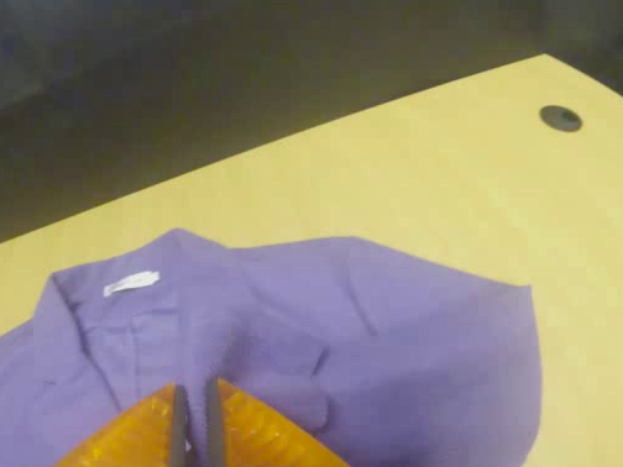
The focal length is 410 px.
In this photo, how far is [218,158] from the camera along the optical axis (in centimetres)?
40.7

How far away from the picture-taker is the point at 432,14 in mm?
353

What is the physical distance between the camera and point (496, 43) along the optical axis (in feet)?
1.305

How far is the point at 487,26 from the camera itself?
1.246 feet

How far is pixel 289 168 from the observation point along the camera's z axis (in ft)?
1.204
